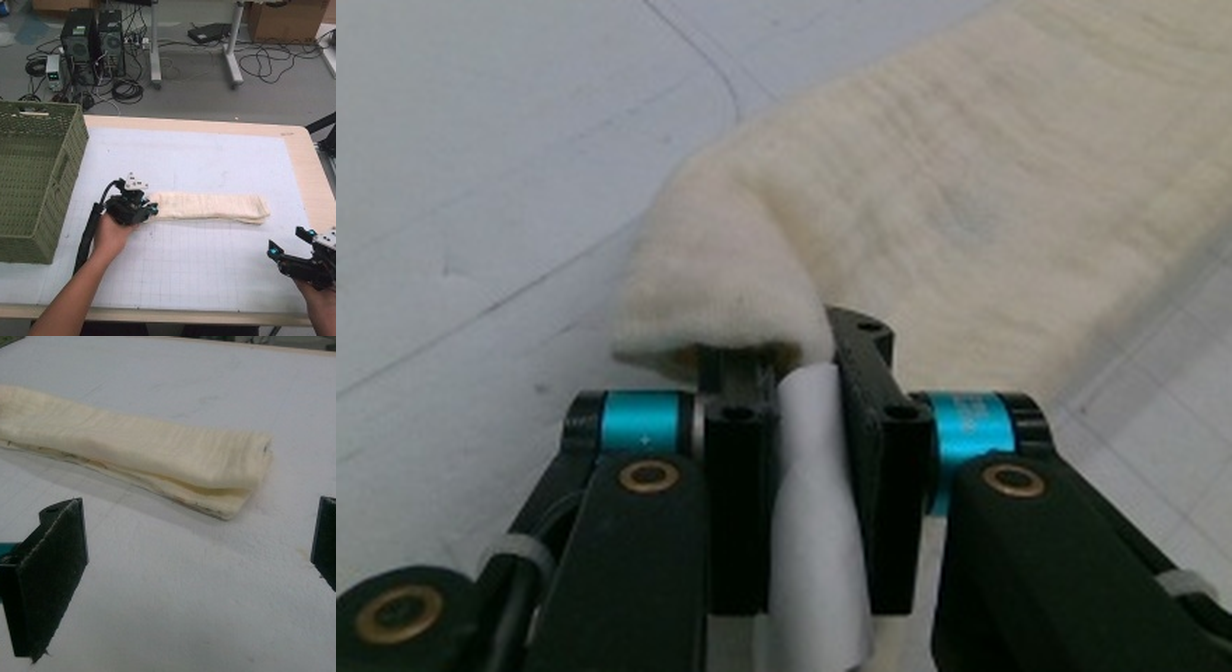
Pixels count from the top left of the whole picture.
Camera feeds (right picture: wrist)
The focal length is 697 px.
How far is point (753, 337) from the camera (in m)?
0.096
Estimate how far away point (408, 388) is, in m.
0.115
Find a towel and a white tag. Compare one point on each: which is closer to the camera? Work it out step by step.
Towel: at (1006, 213), depth ≈ 14.8 cm
White tag: at (818, 529), depth ≈ 8.1 cm
Comparison: 8.1 < 14.8
Closer to the camera: white tag
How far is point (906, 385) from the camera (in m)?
0.107
